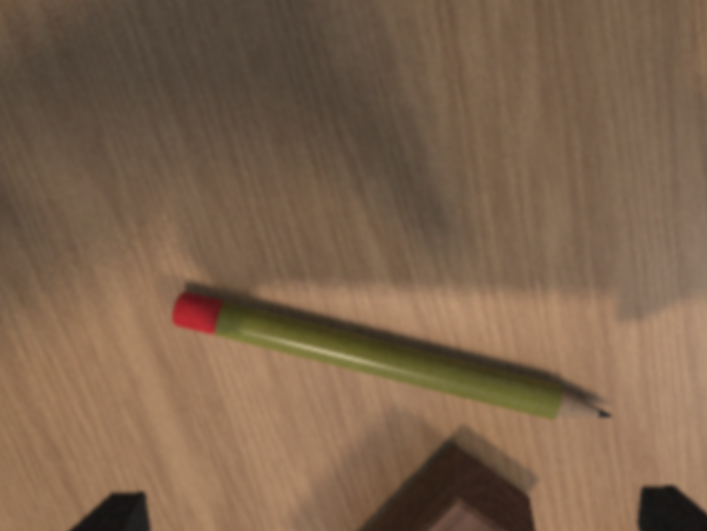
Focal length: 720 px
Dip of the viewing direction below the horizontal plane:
68°
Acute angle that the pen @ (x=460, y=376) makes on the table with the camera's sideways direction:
13°
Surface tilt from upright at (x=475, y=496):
1°
